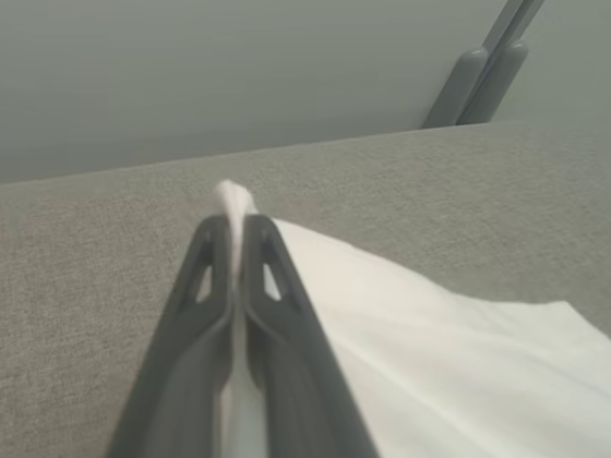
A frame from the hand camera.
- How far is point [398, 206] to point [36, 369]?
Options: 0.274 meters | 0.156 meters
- 0.156 meters
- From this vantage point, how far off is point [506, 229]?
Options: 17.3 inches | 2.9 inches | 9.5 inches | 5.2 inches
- 9.5 inches
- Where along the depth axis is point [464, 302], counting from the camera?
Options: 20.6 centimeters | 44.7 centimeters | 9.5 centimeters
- 20.6 centimeters
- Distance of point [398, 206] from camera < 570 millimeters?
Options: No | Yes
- Yes
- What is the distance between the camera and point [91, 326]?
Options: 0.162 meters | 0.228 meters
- 0.162 meters
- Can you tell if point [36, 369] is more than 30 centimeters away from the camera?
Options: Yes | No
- No
